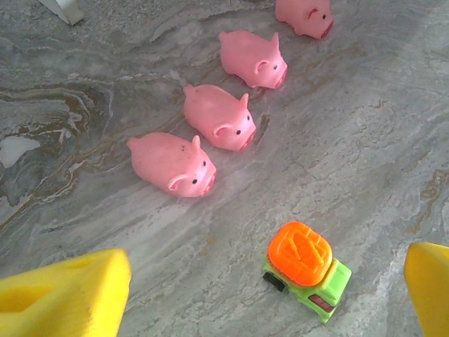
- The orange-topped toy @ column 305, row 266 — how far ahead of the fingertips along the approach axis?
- 3.9cm
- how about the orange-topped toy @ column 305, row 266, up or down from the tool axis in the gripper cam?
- down
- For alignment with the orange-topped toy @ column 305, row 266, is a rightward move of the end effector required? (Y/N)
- Y
